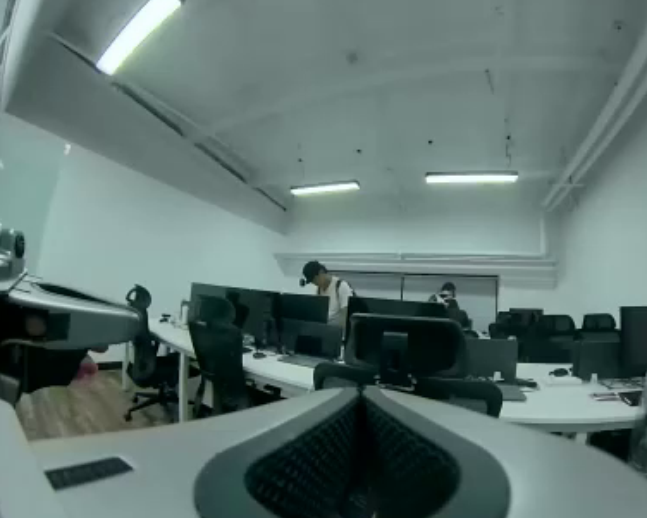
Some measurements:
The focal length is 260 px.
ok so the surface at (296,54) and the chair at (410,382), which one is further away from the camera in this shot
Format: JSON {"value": "surface at (296,54)"}
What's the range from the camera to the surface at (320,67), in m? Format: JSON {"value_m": 2.465}
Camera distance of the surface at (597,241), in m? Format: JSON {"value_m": 2.169}
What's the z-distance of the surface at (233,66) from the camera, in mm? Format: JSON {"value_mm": 2565}
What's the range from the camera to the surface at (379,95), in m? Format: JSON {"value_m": 2.716}
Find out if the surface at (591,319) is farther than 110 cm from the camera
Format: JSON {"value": true}
